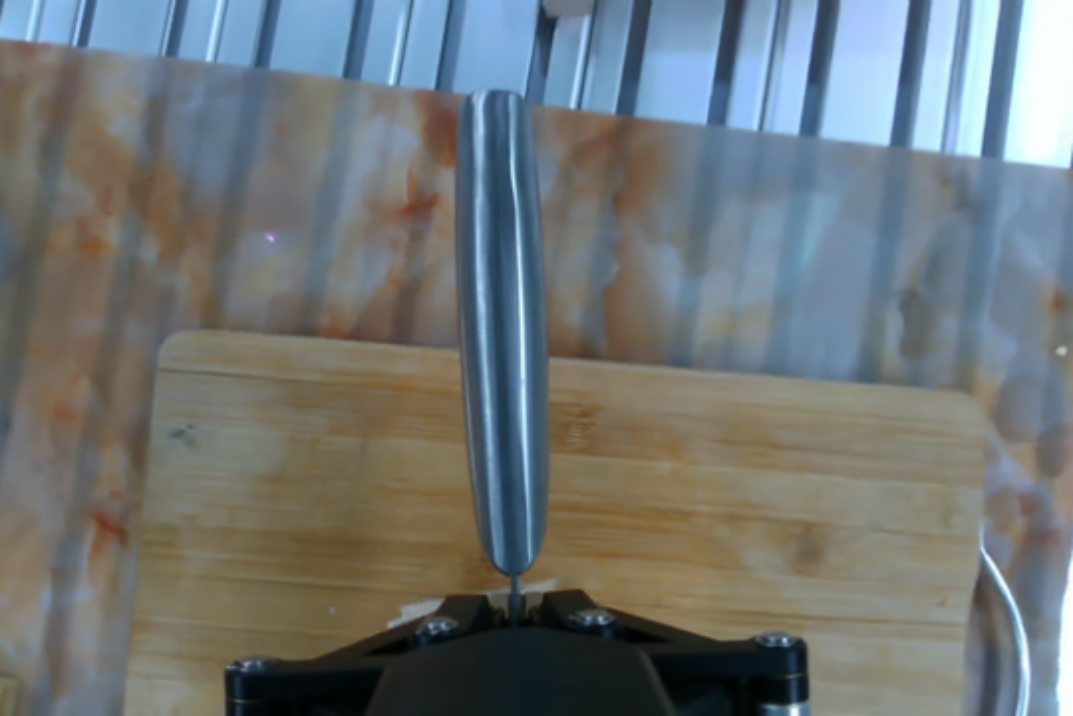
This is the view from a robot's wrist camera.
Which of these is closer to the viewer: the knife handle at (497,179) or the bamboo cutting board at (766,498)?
Should be the knife handle.
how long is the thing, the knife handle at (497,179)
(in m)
0.088 m, roughly.
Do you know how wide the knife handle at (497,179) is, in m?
I'd estimate 0.016 m.
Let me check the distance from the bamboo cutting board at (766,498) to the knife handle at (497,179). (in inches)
9.6 in or so.
